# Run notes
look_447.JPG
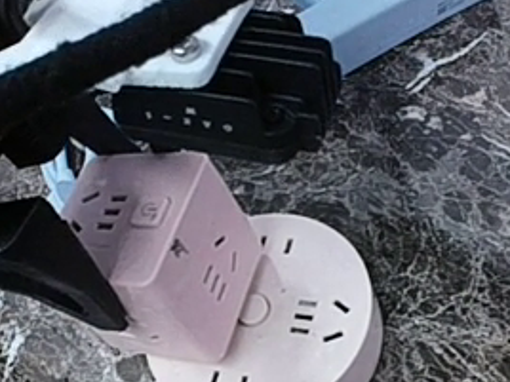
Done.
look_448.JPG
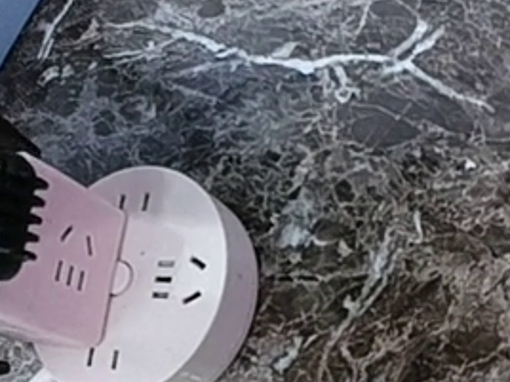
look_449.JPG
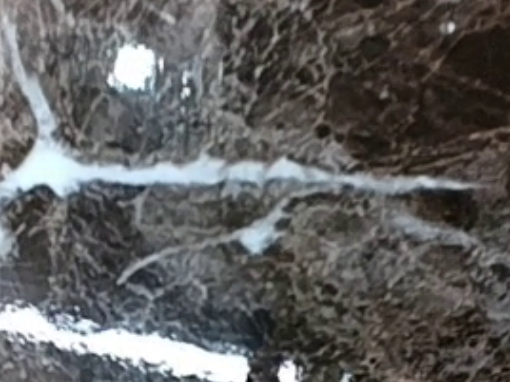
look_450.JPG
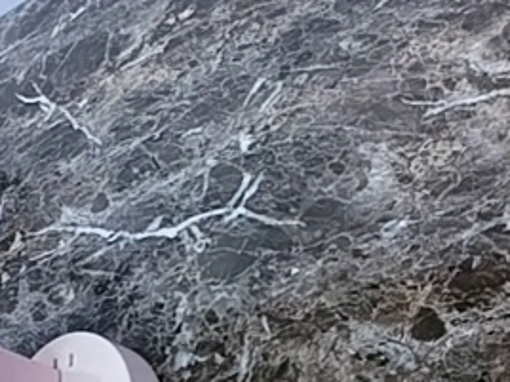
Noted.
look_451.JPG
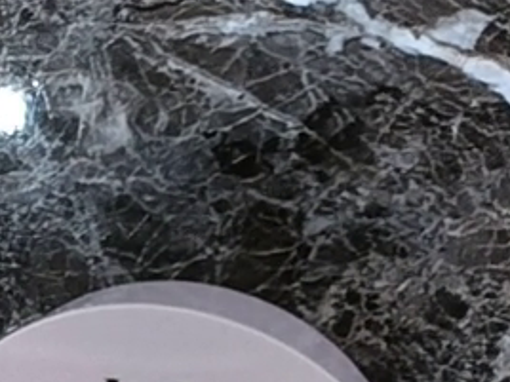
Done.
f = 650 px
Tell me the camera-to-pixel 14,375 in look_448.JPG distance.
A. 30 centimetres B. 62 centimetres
A.
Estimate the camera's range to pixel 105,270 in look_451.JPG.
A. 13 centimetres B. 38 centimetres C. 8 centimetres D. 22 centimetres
A.
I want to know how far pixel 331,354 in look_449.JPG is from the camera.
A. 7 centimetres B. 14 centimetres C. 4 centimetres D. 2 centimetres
B.
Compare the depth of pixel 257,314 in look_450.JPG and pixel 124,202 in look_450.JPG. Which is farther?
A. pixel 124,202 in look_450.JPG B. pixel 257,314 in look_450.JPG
A.
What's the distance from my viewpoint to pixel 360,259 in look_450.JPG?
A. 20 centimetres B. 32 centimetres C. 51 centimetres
B.
